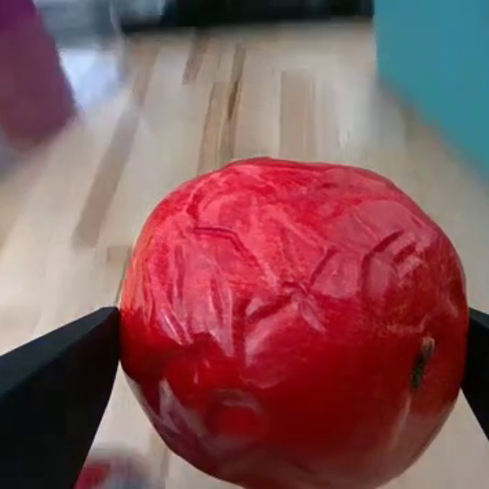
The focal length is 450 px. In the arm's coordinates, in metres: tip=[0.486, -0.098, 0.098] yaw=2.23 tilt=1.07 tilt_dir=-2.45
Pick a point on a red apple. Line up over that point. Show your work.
Red apple: at (292, 324)
Going straight down, the gripper lands at: (287, 323)
Gap right in the picture ≈ 0.000 m
Gap up in the picture ≈ -0.018 m
Picture right, in the arm's axes = (cos(yaw), sin(yaw)) = (cos(2.23), sin(2.23)) = (-0.612, 0.790)
Picture up, in the arm's axes = (-sin(yaw), cos(yaw)) = (-0.790, -0.612)
Move = gap right × picture right + gap up × picture up = 0.000 × (-0.612, 0.790) + (-0.018) × (-0.790, -0.612) = (0.014, 0.011) m
Target = tip + move = (0.486, -0.098) + (0.014, 0.011) = (0.500, -0.087) m
Distance to move = √(0.014² + 0.011²) = 0.018 m
Lined up to begin with (within 0.02 m)? 0.018 < 0.02, so yes
